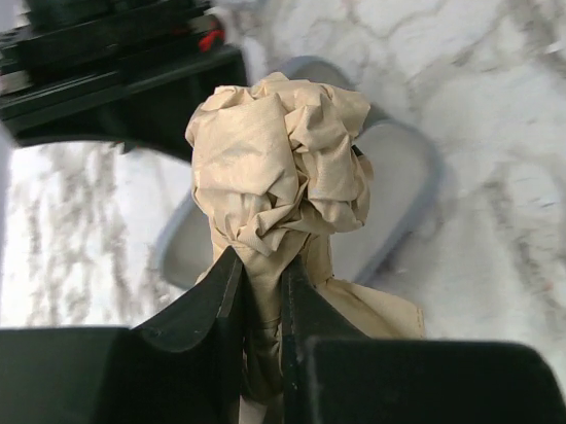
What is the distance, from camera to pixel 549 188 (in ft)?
0.78

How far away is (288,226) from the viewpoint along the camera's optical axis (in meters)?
0.12

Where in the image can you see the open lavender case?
[405, 183]

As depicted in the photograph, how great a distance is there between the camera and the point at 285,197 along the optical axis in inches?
4.58

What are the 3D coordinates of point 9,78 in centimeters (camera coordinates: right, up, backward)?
(-10.4, 5.1, -15.1)

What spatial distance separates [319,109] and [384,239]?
18.4cm

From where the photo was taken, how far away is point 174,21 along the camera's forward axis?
0.17 m

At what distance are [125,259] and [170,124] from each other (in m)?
0.27

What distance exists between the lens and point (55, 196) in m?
0.49

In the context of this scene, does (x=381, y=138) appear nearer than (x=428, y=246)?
No

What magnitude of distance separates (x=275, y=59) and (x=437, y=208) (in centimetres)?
18.5

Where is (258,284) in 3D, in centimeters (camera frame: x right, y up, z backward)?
(-0.7, -2.2, -12.3)

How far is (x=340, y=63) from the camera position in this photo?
0.31 metres

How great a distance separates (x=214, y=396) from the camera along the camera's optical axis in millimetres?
71

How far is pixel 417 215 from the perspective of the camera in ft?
0.90

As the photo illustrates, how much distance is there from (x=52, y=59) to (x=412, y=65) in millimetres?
227

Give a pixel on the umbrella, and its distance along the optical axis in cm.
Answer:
(279, 163), 11.4 cm

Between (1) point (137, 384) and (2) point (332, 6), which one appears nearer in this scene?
(1) point (137, 384)

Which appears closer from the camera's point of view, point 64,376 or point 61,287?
point 64,376
